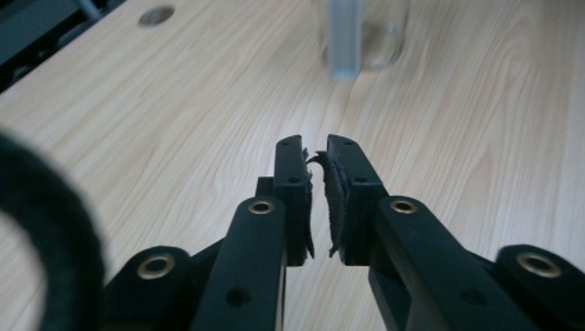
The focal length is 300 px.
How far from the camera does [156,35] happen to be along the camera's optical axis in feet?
1.173

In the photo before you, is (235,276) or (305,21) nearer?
(235,276)

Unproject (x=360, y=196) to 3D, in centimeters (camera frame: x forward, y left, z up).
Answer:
(8.1, -1.8, -0.8)

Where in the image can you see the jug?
(362, 37)

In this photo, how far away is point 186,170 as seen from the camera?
0.229 meters

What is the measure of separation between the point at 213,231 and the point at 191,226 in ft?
0.055

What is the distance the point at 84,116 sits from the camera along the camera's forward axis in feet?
0.953

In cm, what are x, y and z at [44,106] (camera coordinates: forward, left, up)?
(31.2, 26.0, 6.2)

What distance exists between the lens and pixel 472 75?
0.233 metres

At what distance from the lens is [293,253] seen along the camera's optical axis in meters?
0.085

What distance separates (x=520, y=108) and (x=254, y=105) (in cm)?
19.9

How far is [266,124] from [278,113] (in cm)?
1.4

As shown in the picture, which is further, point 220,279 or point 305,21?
point 305,21

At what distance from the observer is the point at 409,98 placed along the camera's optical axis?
0.758 feet

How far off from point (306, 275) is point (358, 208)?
0.102 meters

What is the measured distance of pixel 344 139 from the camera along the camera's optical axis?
0.109m

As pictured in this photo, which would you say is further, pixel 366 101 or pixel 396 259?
pixel 366 101

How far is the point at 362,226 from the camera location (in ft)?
0.273
